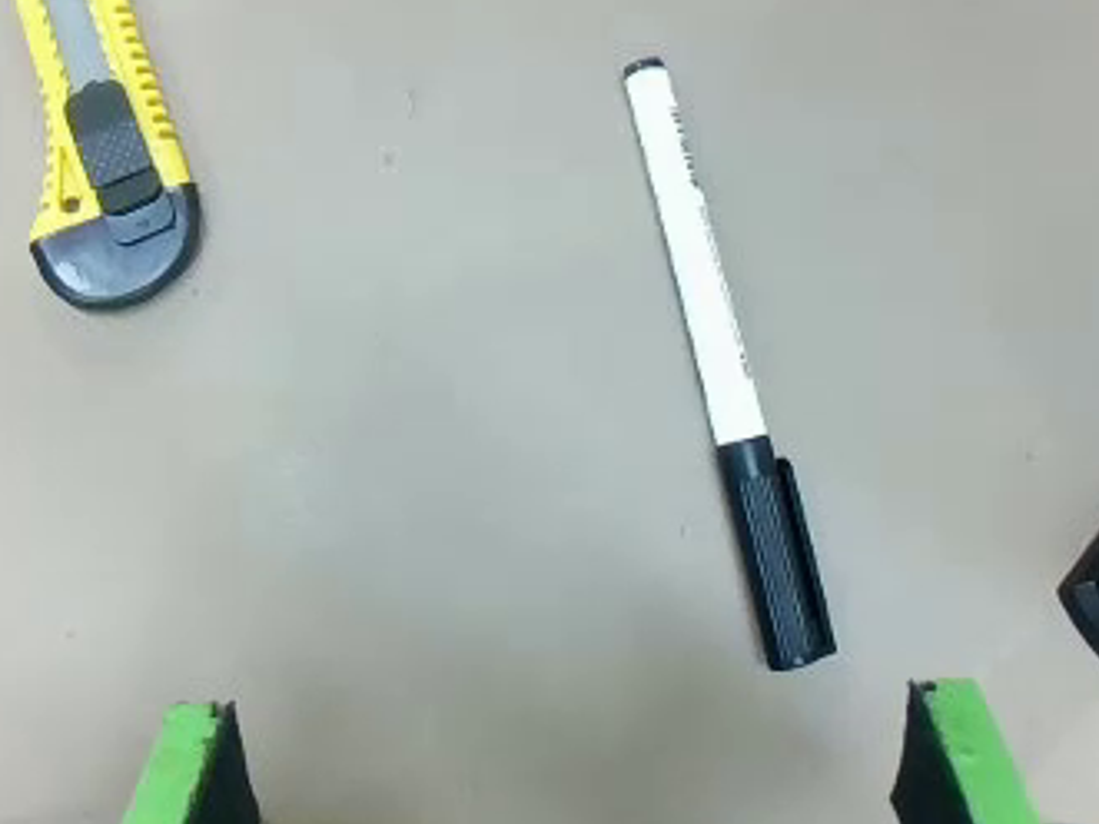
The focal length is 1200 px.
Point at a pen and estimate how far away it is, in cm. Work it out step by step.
Position in the image: (761, 493)
Endpoints: (655, 60), (805, 667)
Span in the image = √((805 − 655)² + (667 − 60)²) = 625 px
True span ≈ 14.1 cm
Depth = focal length × true span / span in the image = 1200 × 14.1 / 625 = 27.1 cm
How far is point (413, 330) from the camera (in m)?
0.255
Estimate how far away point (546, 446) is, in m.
0.256
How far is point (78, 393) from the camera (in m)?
0.245
